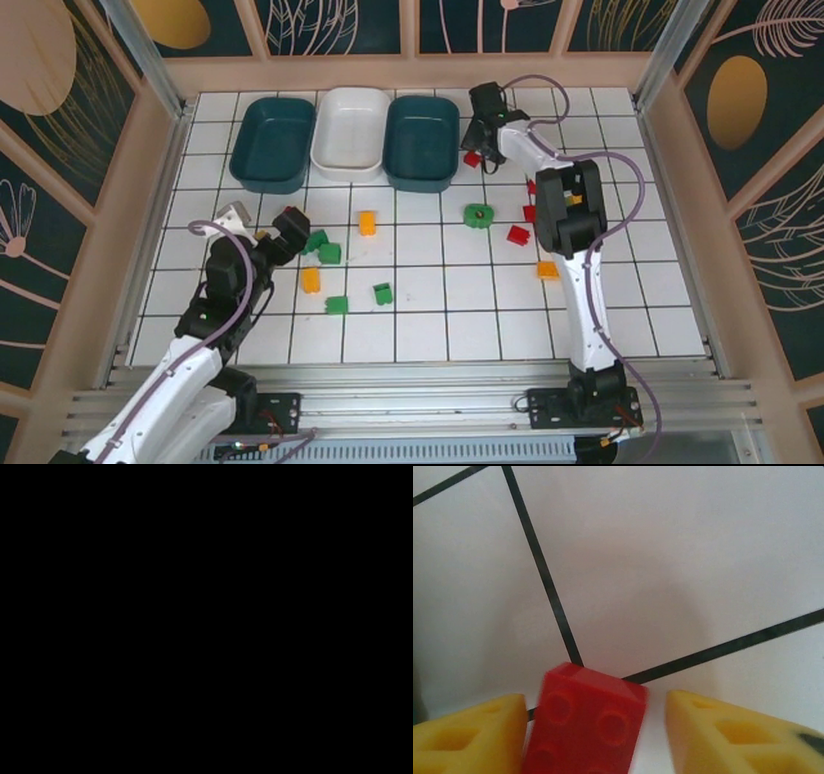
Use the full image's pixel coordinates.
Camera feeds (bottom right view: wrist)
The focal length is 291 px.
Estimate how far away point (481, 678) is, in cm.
11.3
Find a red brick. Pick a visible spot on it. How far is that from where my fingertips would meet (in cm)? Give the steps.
Where the fingertips would meet: at (595, 707), depth ≈ 9.3 cm
Red brick: at (585, 726), depth ≈ 7.8 cm
Forward = object depth − fingertip depth = 7.8 − 9.3 = -1.5 cm
Right of the fingertips ≈ -0.3 cm
Down from the fingertips ≈ -0.1 cm
Straight-line distance = √(forward² + right² + down²) = √((-1.5)² + (-0.3)² + (-0.1)²) = 1.5 cm
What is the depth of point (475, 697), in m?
0.11
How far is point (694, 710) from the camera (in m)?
0.07
